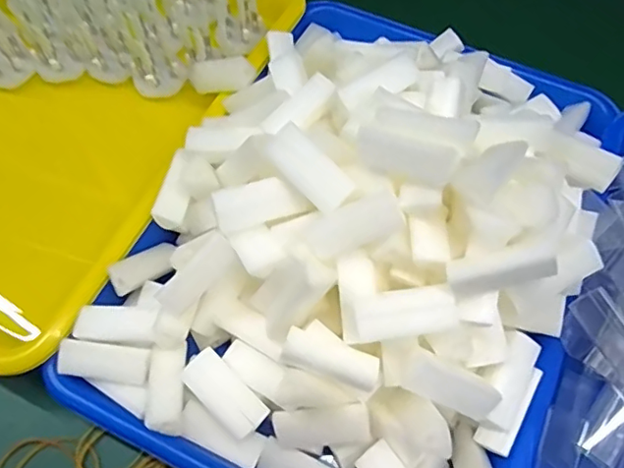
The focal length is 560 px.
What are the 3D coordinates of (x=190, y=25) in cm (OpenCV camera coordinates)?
(-9.3, -15.8, 42.7)

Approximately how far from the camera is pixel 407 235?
261 millimetres

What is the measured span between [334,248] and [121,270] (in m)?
0.123

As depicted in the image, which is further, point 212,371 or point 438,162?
point 212,371

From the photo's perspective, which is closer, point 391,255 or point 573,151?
point 391,255

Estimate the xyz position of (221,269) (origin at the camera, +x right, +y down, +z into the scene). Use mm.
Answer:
(-45, 18, 283)

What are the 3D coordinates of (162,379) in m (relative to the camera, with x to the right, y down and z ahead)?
(-0.075, 0.073, 0.282)

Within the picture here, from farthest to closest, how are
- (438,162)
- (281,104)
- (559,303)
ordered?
(281,104)
(559,303)
(438,162)

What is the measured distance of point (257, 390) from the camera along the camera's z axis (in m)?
0.285

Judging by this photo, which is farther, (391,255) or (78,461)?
(78,461)

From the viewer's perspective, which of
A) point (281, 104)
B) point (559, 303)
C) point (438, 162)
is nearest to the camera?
point (438, 162)

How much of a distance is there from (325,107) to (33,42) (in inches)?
9.03

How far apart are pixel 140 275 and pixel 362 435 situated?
146 mm

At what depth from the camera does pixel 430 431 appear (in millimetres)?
241

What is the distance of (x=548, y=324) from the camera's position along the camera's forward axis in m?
0.278

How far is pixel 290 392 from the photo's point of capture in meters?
0.259

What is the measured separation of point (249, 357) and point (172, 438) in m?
0.054

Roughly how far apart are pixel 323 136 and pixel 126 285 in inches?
5.30

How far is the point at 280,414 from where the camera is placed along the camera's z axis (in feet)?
0.909

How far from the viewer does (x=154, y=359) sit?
0.290m

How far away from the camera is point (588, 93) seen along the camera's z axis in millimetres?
382

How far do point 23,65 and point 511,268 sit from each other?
370 mm

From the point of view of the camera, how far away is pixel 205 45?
402 mm
